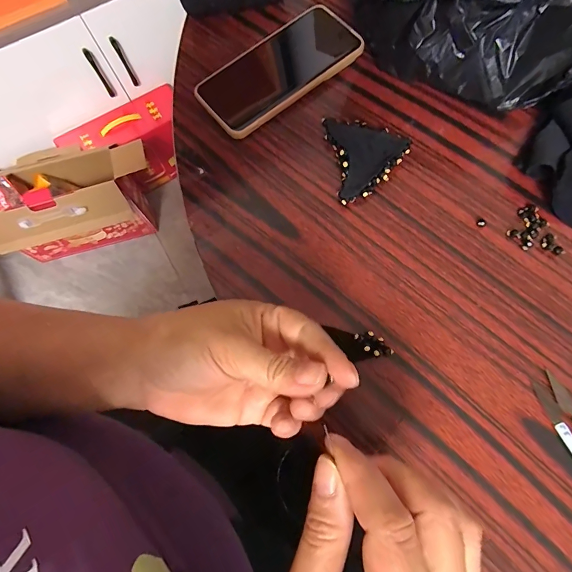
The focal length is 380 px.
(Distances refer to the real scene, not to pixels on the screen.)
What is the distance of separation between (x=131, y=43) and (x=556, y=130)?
3.216 feet

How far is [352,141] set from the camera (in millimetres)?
333

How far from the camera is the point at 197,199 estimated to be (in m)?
0.344

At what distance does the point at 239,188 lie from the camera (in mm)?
348

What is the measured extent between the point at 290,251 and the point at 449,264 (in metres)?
0.133

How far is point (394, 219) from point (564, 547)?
0.260 meters

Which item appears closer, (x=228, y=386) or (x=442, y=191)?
(x=228, y=386)

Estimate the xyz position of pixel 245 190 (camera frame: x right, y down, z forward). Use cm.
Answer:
(-3.7, -8.8, 34.8)

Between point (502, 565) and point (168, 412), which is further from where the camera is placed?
point (502, 565)

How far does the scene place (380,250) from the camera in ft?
1.036

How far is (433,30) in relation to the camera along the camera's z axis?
0.987 feet

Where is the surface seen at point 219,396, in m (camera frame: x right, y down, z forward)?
(-0.038, 0.065, 0.223)

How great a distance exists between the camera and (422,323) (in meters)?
0.295

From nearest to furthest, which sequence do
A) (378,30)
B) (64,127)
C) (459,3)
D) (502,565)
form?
(502,565)
(459,3)
(378,30)
(64,127)

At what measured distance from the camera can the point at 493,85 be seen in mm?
309

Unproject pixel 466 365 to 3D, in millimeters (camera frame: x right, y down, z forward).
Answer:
(138, 61, 284)

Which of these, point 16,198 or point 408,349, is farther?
point 16,198

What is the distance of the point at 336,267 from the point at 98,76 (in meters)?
0.971

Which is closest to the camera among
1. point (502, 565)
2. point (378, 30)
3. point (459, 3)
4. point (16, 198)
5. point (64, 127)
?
point (502, 565)

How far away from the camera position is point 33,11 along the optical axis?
795 mm

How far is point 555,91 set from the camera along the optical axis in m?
0.320

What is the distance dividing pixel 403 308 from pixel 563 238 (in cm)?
14.7

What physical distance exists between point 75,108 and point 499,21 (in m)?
1.035
